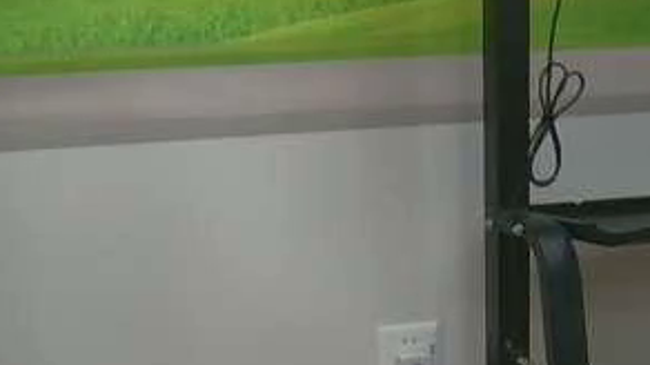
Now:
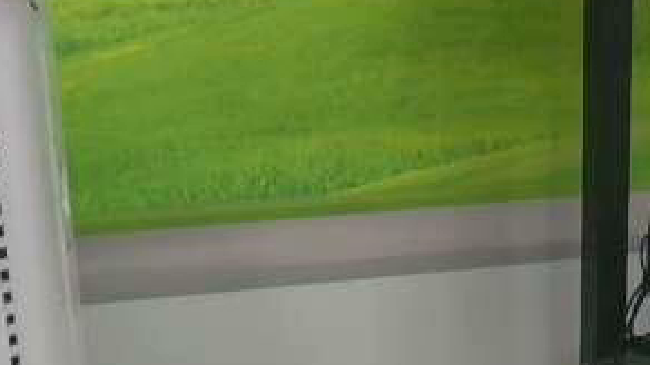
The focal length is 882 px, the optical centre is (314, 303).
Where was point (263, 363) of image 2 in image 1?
[153, 224]
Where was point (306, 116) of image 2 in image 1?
out of view
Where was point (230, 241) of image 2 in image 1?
[115, 90]
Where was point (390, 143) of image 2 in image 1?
out of view
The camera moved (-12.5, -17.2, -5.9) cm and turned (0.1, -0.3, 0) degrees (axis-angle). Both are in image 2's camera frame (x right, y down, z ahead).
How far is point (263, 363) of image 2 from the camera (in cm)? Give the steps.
Match in image 1: (153, 224)
Lens distortion: small
With the camera's turn undone = (153, 224) rotated by (-0.1, 0.3, 0) degrees = (158, 226)
Disparity in y = 226 − 363 = -137 px
Pixels from centre = 226 − 303 = -77 px
Depth = (focal length × move down − pixels from centre × move ahead) / disparity = (882 × (-17.2) − (-77) × (-5.9)) / (-137) = (-15170.4 − 454.3) / (-137) = -15624.7 / (-137) = 114.0 cm
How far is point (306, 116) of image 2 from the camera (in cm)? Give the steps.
Match in image 1: out of view, so can't triangulate
Depth ≈ 108.2 cm
